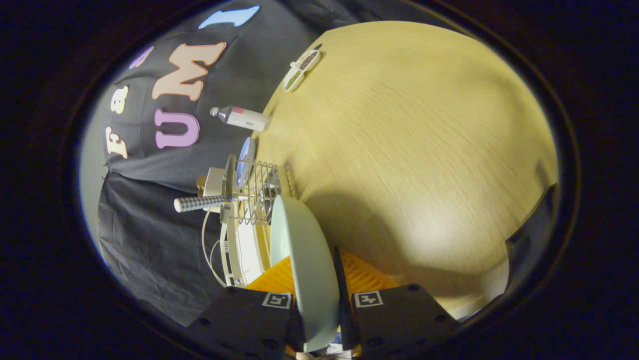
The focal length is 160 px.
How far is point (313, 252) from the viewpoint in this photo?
93 mm

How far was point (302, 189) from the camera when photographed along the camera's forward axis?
224 mm

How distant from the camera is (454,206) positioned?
82 millimetres

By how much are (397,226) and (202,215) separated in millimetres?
1164

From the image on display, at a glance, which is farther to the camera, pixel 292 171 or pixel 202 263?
pixel 202 263

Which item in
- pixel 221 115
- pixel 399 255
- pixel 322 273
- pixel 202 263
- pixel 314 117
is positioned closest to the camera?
pixel 322 273

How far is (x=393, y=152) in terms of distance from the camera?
127mm

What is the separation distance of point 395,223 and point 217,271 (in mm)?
1103

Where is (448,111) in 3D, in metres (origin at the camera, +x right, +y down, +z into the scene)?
(0.098, -0.068, 0.086)

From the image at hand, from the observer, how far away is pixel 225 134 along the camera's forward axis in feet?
2.516

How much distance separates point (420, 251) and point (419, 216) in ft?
0.099

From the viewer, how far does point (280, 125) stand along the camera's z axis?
1.118 ft

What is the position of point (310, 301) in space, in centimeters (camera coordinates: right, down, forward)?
(-0.7, 6.8, 6.4)

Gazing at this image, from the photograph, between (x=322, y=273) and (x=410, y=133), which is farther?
(x=410, y=133)

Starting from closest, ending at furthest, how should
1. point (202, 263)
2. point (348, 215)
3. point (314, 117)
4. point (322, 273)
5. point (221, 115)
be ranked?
point (322, 273), point (348, 215), point (314, 117), point (221, 115), point (202, 263)

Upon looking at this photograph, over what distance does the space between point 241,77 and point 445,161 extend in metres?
0.819

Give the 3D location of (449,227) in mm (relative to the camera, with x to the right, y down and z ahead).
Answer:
(84, 31, 82)

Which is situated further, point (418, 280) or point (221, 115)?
point (221, 115)

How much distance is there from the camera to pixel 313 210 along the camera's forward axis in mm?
201

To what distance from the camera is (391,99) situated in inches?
5.15

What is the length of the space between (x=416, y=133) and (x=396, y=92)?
0.203 ft

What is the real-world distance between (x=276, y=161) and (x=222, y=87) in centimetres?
63.6

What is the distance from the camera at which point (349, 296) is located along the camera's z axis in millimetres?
69
